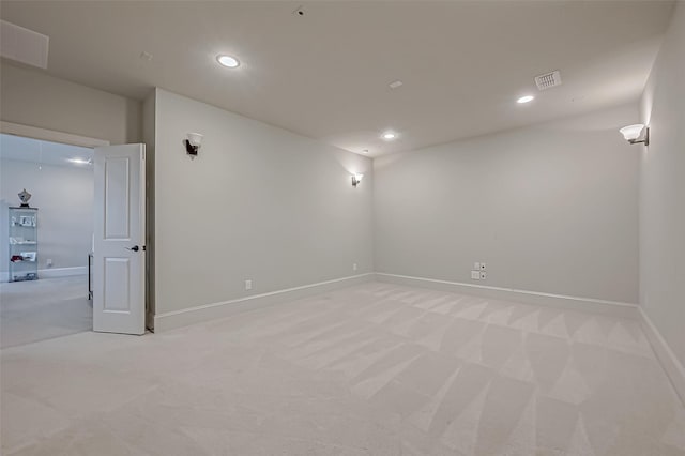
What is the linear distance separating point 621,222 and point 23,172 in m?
12.0

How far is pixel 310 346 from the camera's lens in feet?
9.29

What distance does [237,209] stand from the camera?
402 centimetres

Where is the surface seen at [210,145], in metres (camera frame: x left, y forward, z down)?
(1.76, 3.74, -1.10)

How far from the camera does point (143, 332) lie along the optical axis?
3.19 m

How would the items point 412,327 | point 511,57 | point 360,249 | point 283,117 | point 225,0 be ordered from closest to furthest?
point 225,0
point 511,57
point 412,327
point 283,117
point 360,249

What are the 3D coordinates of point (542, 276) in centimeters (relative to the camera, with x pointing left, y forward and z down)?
(-304, 428, 74)

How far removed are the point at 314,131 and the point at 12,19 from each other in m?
3.30

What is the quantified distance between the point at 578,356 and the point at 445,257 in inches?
110

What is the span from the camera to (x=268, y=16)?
216 cm

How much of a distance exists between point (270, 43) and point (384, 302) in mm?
3709

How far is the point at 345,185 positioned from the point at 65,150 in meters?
6.15

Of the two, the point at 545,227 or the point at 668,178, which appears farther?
the point at 545,227

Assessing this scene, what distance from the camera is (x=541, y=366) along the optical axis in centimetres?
238

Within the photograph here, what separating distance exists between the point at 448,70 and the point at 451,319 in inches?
115

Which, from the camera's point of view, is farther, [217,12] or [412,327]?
[412,327]

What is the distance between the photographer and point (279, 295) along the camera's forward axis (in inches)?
177

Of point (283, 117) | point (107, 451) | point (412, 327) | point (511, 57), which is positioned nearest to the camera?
point (107, 451)

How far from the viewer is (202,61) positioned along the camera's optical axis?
9.04ft

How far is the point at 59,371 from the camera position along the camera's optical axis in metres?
2.34

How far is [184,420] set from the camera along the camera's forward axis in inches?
68.2

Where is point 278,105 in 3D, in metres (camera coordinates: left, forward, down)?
(0.85, 3.74, -1.63)

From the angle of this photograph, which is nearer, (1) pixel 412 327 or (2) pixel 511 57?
(2) pixel 511 57
